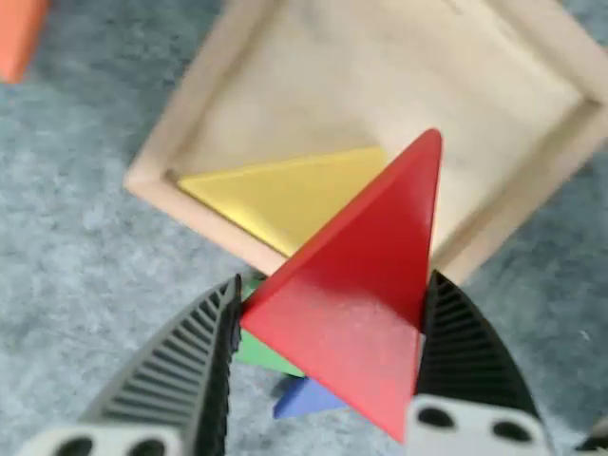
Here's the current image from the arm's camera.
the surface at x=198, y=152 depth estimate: 14.7 cm
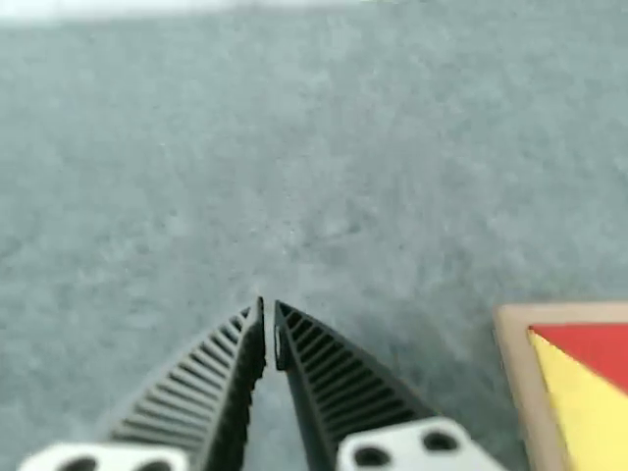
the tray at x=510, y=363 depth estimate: 17.3 cm
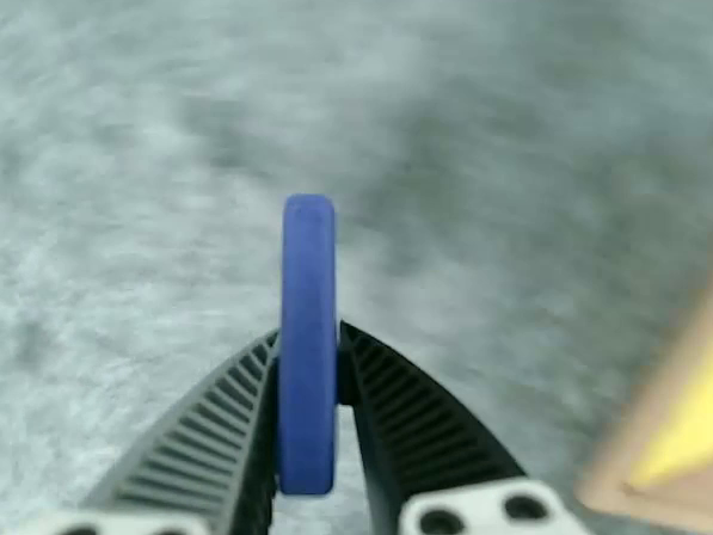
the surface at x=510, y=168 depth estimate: 14.7 cm
